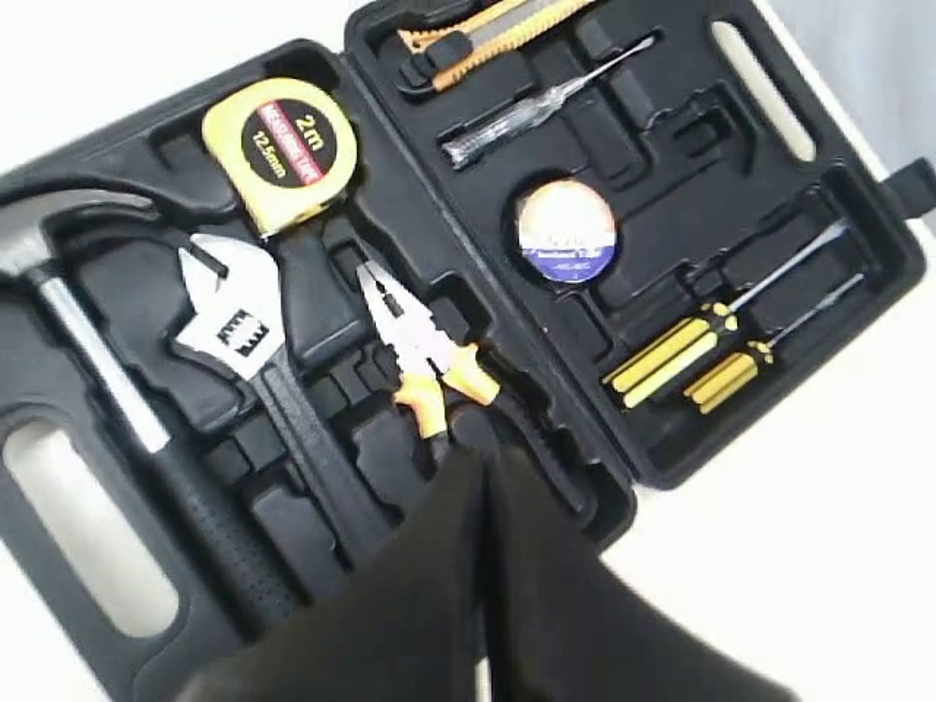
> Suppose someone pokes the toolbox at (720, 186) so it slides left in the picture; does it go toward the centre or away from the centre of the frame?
Toward the centre.
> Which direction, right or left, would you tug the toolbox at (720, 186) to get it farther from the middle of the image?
Right.
